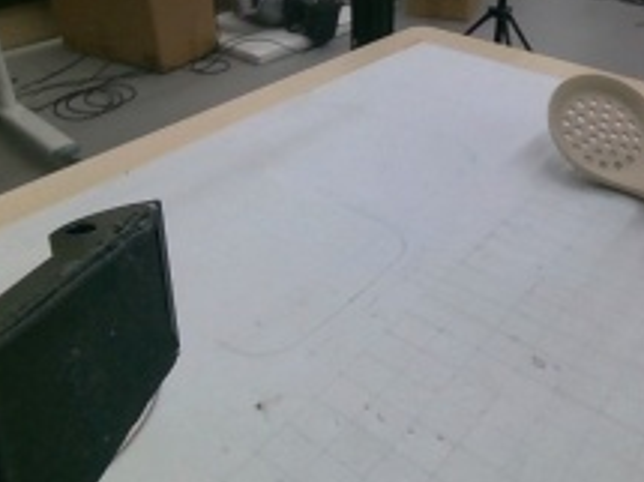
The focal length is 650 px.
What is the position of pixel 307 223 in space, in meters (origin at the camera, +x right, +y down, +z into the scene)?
(-0.009, -0.013, 0.459)

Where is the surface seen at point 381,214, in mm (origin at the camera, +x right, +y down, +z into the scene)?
(44, -20, 464)

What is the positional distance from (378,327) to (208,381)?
0.095 m

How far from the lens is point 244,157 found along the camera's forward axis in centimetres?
53.8

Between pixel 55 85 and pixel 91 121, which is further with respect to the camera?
pixel 55 85

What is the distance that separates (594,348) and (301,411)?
163 mm

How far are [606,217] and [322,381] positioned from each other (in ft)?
0.819

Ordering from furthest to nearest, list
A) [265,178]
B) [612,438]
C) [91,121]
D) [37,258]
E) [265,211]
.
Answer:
[91,121]
[265,178]
[265,211]
[37,258]
[612,438]

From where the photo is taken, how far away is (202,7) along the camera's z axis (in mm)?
2303

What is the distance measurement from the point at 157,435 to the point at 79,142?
1.730 metres

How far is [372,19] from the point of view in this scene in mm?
1713

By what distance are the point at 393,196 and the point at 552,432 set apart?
0.734ft

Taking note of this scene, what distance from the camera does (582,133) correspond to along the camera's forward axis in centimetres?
49.3

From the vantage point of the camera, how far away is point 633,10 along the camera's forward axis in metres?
2.904

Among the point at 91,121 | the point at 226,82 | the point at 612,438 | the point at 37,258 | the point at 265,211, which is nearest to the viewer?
the point at 612,438

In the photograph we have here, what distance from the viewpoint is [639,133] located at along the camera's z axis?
481mm

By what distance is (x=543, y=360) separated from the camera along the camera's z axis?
0.343 meters

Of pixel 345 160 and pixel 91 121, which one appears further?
pixel 91 121

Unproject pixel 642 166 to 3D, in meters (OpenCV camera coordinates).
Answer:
(0.247, -0.057, 0.470)

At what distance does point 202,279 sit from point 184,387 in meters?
0.086

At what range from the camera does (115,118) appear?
2.022 m

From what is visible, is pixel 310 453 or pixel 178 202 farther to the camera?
pixel 178 202

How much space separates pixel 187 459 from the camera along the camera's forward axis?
31.2 centimetres
